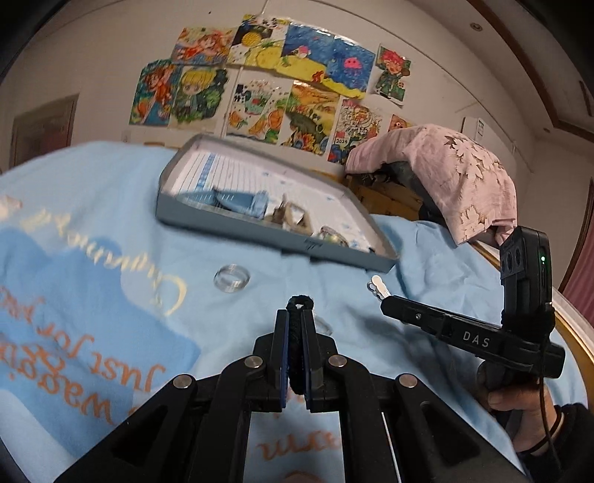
checking depth order, the pink floral cloth at (x=445, y=174) or the spot at pixel (x=109, y=240) nearer the camera? Tell me briefly.
The spot at pixel (x=109, y=240).
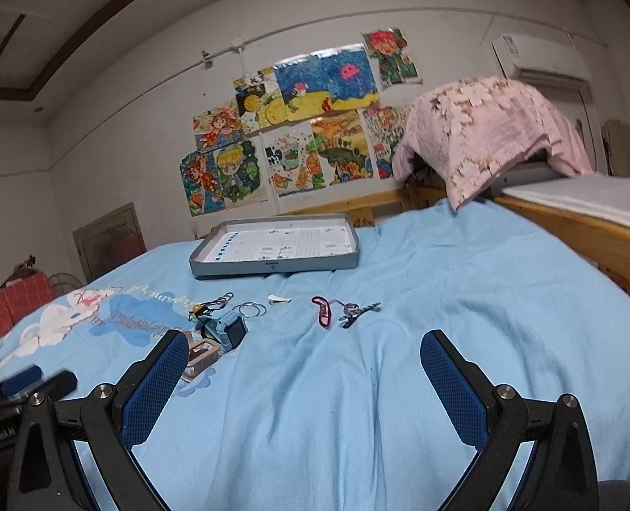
checking depth order, the blue sheet at (x=390, y=399) or the spot at pixel (x=425, y=356) nearer the camera? Tell me briefly.
The spot at pixel (x=425, y=356).
